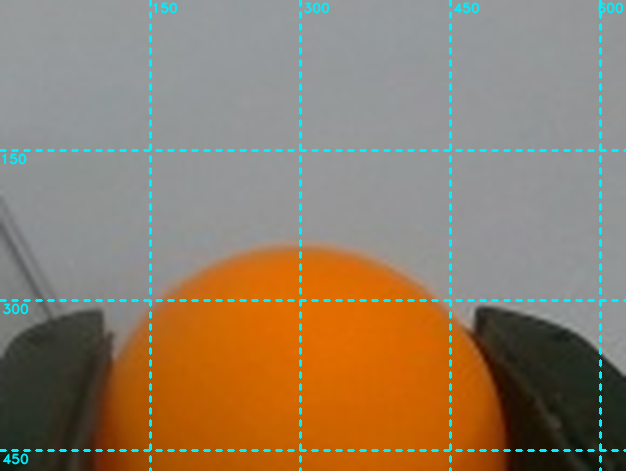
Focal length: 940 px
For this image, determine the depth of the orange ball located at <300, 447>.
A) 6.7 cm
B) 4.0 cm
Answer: A
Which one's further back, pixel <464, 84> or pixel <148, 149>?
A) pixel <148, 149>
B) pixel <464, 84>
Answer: B
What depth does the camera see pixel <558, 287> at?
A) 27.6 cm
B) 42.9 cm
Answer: A
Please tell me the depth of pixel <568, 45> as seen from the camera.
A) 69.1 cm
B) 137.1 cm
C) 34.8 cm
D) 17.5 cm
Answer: C
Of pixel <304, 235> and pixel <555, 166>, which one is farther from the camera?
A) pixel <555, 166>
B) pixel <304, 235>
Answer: A
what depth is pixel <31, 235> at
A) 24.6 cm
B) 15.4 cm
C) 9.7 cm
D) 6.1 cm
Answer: A
